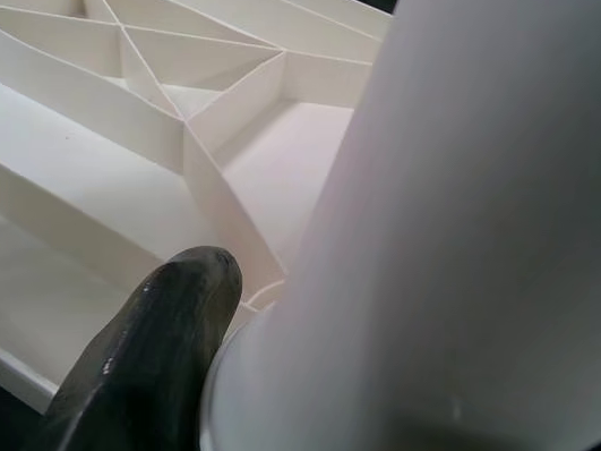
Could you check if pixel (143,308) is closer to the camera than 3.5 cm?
no
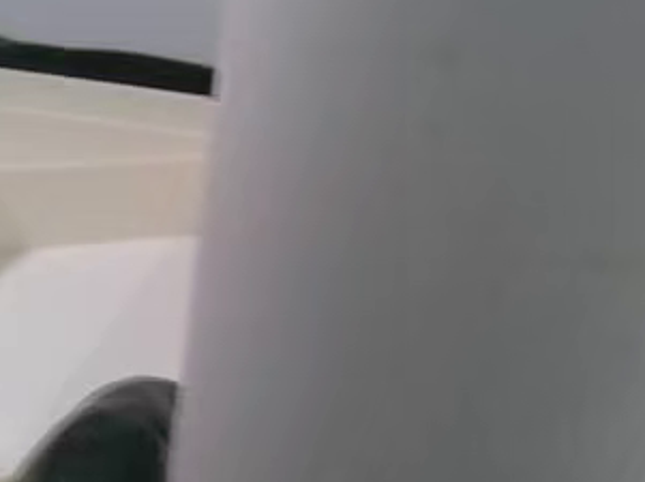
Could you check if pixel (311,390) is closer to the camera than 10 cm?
yes
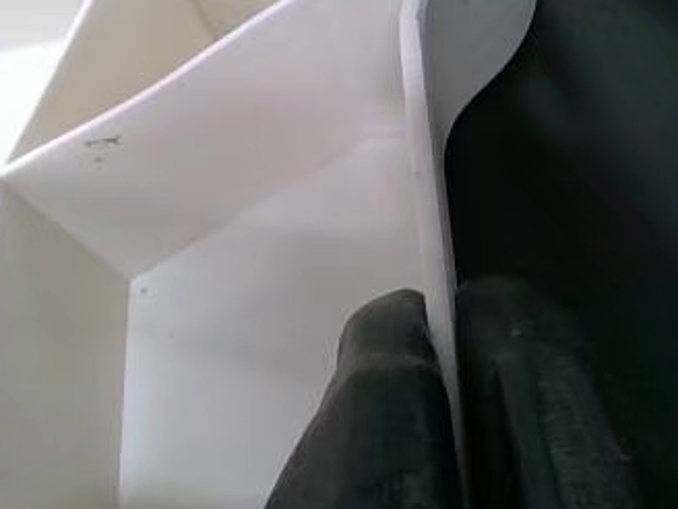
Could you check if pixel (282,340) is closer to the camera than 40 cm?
yes
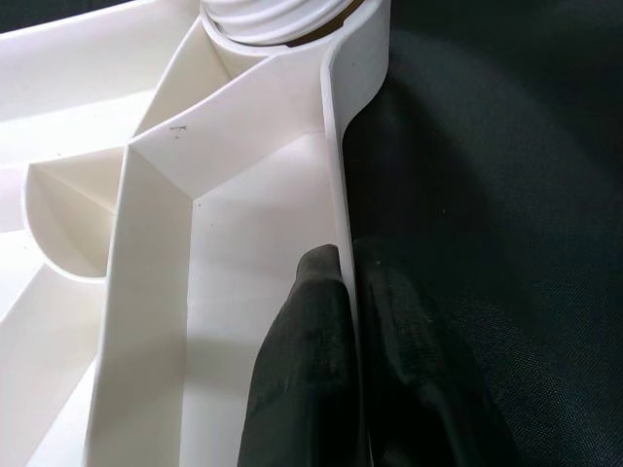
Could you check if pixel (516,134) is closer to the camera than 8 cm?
no
